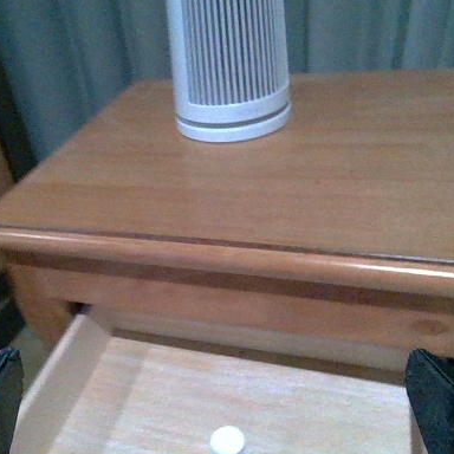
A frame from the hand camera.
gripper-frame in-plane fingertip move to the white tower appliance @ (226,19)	Right 4.0 cm, then up 4.6 cm
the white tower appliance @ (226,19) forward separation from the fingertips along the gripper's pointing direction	40.9 cm
